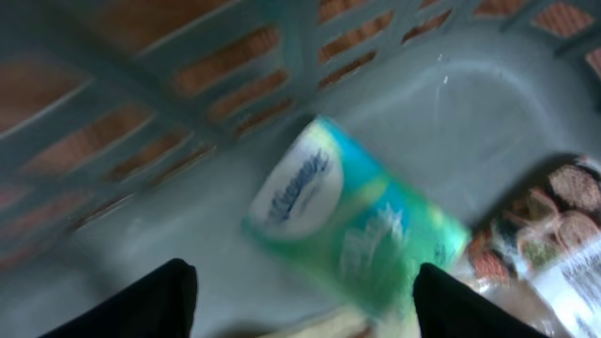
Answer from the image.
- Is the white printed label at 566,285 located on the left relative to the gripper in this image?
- nope
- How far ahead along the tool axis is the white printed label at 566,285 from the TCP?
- 8 mm
